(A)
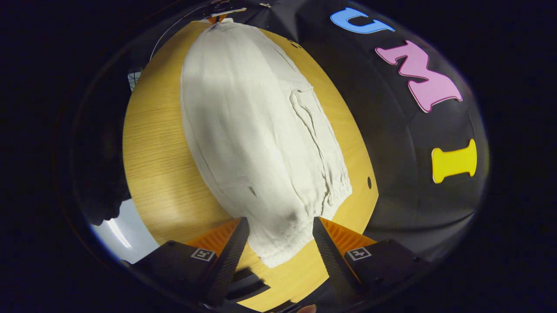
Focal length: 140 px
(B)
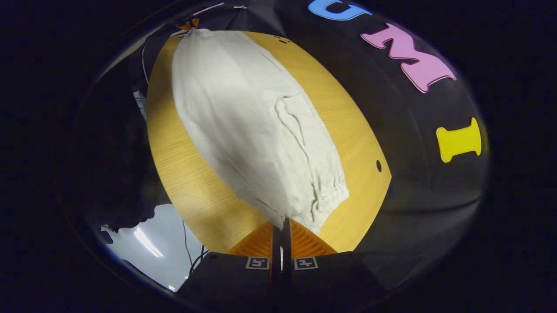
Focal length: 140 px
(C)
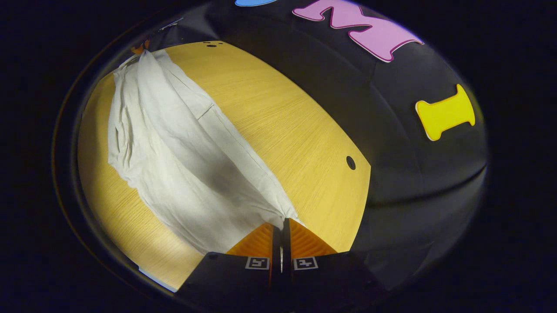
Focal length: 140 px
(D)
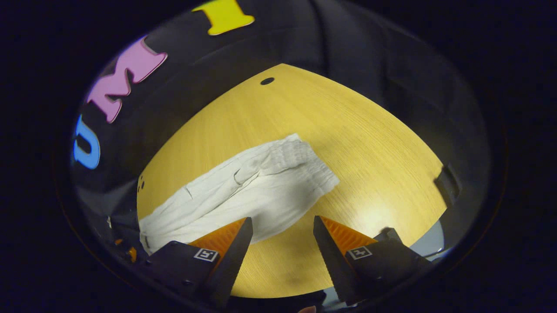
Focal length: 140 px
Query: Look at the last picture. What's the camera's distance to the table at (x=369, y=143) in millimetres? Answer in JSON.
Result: {"value_mm": 196}
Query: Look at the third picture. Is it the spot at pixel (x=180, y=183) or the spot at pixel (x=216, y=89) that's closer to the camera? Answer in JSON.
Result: {"value": "spot at pixel (x=180, y=183)"}
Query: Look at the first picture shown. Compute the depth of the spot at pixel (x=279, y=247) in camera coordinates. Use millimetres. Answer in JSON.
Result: {"value_mm": 145}
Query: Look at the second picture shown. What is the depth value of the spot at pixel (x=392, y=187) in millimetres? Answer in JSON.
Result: {"value_mm": 562}
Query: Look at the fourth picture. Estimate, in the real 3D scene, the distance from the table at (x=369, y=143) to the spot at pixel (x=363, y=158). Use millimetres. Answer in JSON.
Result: {"value_mm": 36}
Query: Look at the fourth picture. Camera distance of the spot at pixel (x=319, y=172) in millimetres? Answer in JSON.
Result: {"value_mm": 205}
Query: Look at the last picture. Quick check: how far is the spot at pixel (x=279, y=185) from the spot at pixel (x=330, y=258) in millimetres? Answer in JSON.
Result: {"value_mm": 156}
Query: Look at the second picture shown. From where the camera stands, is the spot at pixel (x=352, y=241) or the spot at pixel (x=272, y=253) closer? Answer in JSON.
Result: {"value": "spot at pixel (x=272, y=253)"}
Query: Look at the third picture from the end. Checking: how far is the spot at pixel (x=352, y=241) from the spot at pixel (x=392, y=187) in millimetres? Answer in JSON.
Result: {"value_mm": 527}
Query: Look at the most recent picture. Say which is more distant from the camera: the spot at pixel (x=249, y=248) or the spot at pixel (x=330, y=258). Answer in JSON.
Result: {"value": "spot at pixel (x=249, y=248)"}
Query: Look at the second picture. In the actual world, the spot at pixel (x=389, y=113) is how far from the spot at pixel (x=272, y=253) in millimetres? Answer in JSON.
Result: {"value_mm": 659}
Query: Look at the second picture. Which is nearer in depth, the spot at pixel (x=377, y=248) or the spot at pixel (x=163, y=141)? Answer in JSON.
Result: {"value": "spot at pixel (x=163, y=141)"}
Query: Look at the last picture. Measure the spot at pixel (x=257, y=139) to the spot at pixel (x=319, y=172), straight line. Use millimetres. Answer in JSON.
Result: {"value_mm": 155}
